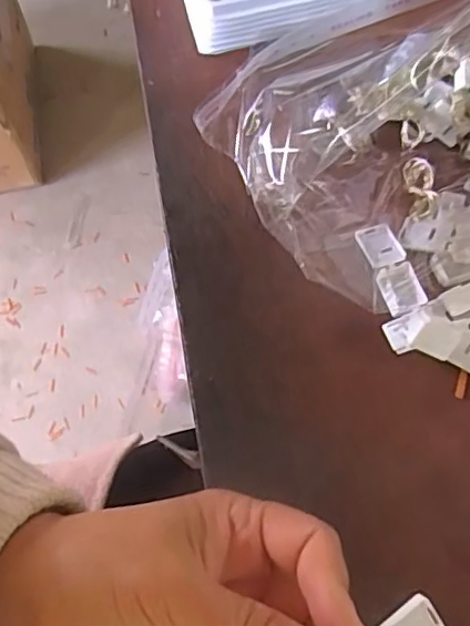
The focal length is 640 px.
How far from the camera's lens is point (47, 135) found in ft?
4.53

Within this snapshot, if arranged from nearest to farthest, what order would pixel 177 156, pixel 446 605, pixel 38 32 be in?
pixel 446 605, pixel 177 156, pixel 38 32

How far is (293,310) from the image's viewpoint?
351mm

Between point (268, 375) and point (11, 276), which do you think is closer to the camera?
point (268, 375)

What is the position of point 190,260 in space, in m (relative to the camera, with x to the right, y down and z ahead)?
(-0.025, -0.029, 0.352)

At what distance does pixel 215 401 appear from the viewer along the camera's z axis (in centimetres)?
33.1

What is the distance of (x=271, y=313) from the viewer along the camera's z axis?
0.35m

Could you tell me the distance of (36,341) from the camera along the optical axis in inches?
43.48

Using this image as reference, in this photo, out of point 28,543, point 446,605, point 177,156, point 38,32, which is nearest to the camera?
point 28,543

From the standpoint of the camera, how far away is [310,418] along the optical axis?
32.5 cm

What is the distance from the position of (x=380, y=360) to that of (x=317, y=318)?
0.04m

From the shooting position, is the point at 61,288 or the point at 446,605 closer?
the point at 446,605

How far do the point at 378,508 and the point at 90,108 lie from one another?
1.25 metres

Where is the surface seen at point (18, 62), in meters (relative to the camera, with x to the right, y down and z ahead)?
(-0.367, -0.425, 1.044)

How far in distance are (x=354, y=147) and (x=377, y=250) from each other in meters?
0.07

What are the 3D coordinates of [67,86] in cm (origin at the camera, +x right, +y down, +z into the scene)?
(-36.9, -49.8, 136.1)

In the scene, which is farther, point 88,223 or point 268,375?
point 88,223

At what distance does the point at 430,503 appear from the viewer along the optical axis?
0.31 metres

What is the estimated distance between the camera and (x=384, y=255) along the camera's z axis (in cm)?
35.1

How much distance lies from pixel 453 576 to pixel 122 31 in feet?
4.34

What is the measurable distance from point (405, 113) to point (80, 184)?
3.056 ft

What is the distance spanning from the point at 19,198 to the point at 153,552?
1.07 metres

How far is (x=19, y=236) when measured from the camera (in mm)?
1166
